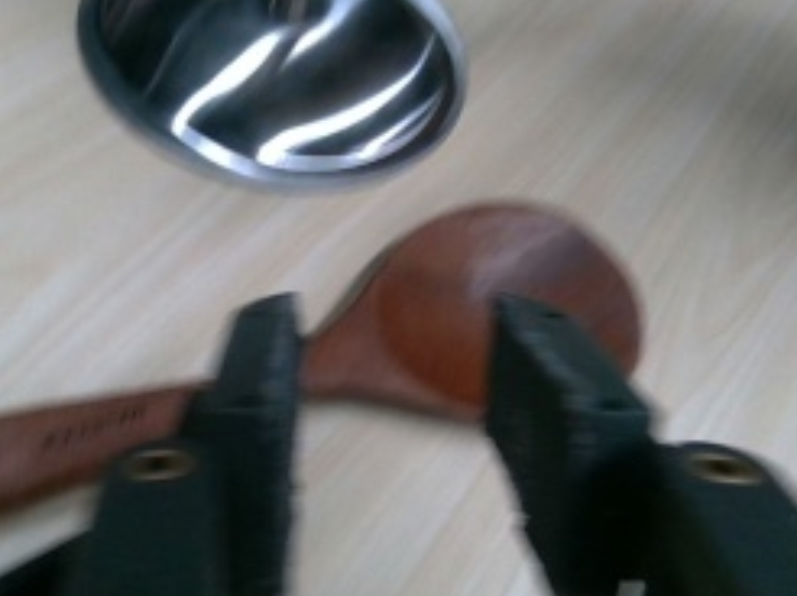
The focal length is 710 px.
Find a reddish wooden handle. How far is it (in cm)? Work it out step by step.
Pixel: (1, 461)
Edges: (38, 408), (57, 487)
Size in the image = sqrt((57 - 38)**2 + (487 - 408)**2) = 81 px
Physical size ~ 2.0 cm
Depth = focal length * physical size / size in the image = 710 * 2.0 / 81 = 17.5 cm
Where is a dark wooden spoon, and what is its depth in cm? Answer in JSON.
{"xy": [396, 348], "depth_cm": 19.9}
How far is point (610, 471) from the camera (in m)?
0.08
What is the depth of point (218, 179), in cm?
23.3
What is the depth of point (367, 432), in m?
0.20
